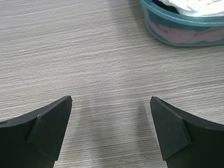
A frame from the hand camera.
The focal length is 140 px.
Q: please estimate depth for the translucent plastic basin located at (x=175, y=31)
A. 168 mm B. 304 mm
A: A
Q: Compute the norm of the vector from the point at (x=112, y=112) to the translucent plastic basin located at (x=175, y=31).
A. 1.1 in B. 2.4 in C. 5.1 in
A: C
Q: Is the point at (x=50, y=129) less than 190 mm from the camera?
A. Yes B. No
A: A
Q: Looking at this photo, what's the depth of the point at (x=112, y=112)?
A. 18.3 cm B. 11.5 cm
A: A
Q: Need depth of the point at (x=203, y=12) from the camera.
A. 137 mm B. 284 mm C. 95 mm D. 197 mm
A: A
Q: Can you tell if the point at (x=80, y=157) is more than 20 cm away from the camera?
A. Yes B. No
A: B
